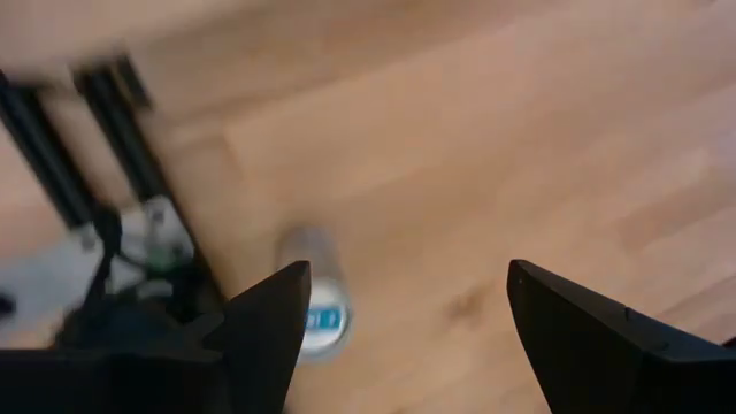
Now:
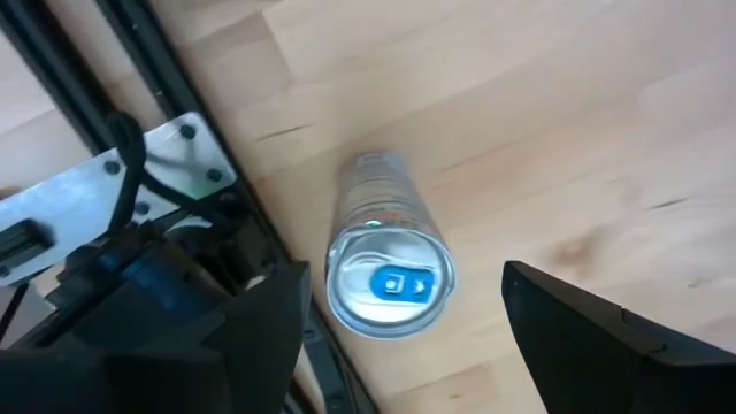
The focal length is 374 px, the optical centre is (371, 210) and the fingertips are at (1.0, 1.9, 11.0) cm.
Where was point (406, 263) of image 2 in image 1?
[321, 304]
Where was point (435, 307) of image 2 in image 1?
[345, 332]
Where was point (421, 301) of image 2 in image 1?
[335, 328]
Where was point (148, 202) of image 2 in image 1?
[120, 274]
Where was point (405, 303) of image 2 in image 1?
[324, 330]
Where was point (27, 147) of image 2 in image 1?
[5, 224]
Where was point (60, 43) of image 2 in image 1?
[60, 150]
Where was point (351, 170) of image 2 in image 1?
[287, 241]
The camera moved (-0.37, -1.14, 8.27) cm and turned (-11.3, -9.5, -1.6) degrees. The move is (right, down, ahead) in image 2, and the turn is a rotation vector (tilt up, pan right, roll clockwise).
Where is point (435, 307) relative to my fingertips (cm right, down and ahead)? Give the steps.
In image 1: (345, 332)
Lens distortion: small
Corrected for the turn = (345, 332) rotated by (11.3, 9.5, 1.6) degrees = (405, 254)
Parallax in y = 254 - 307 = -53 px
Pixels from centre = 254 - 210 = 44 px
Depth = (focal length · move down - pixels from centre · move ahead) / parallax = (374 · (-1.14) - 44 · 8.27) / (-53) = (-426.36 - 363.88) / (-53) = -790.24 / (-53) = 14.9 cm
Right of the camera = (x - centre x) · depth / focal length = (435 - 371) · 14.9 / 374 = 2.5 cm
Down from the camera = (y - centre y) · depth / focal length = (307 - 210) · 14.9 / 374 = 3.9 cm
From the fingertips = (right, down, depth) - fingertips = (2.5, 3.9, 14.9) - (1.0, 1.9, 11.0) = (1.5, 2.0, 3.9) cm
If I closed now, would that point be between the fingertips? no
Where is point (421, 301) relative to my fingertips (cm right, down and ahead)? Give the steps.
In image 1: (335, 328)
Lens distortion: small
Corrected for the turn = (335, 328) rotated by (11.3, 9.5, 1.6) degrees = (395, 250)
Parallax in y = 250 - 301 = -51 px
Pixels from centre = 250 - 210 = 40 px
Depth = (focal length · move down - pixels from centre · move ahead) / parallax = (374 · (-1.14) - 40 · 8.27) / (-51) = (-426.36 - 330.8) / (-51) = -757.16 / (-51) = 14.8 cm
Right of the camera = (x - centre x) · depth / focal length = (421 - 371) · 14.8 / 374 = 2.0 cm
Down from the camera = (y - centre y) · depth / focal length = (301 - 210) · 14.8 / 374 = 3.6 cm
From the fingertips = (right, down, depth) - fingertips = (2.0, 3.6, 14.8) - (1.0, 1.9, 11.0) = (1.0, 1.7, 3.8) cm
If I closed now, would that point be between the fingertips? no
